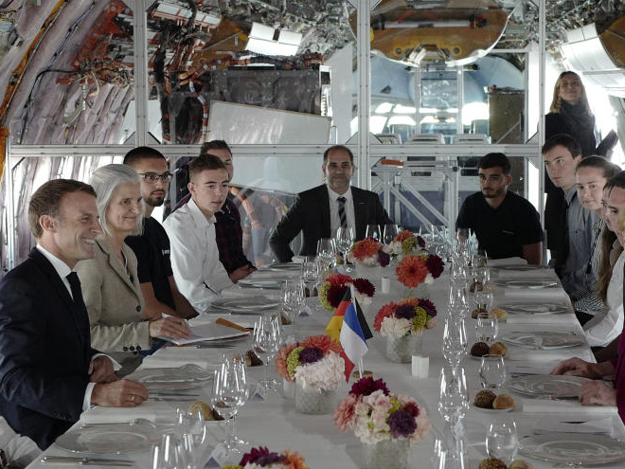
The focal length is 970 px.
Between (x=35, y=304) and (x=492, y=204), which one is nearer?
(x=35, y=304)

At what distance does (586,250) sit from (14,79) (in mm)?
4612

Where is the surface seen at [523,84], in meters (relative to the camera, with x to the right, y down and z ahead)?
(1.67, -1.18, 7.63)

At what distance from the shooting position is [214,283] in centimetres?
571

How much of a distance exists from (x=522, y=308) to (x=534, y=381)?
4.45 ft

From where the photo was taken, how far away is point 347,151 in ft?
22.4

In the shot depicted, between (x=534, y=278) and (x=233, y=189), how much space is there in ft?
11.0

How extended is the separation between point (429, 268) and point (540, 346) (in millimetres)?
1134

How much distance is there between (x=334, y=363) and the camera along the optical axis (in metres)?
2.73

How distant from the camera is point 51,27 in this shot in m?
7.69

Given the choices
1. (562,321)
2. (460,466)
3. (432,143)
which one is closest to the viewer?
(460,466)

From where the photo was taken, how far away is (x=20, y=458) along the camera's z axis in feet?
10.1

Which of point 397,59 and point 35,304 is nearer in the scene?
point 35,304

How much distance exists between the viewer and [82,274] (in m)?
4.11

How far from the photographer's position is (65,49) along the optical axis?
817 centimetres

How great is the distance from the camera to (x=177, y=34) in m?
7.98

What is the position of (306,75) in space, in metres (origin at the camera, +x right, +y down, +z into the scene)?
(-0.05, -1.30, 7.92)

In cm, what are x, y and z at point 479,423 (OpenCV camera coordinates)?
(45, 51, 261)

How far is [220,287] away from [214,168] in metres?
0.71

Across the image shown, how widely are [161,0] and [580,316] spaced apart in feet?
14.7

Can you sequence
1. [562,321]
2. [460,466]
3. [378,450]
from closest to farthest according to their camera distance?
[460,466] → [378,450] → [562,321]

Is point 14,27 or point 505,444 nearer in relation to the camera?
point 505,444

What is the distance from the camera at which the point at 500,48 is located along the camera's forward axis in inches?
309
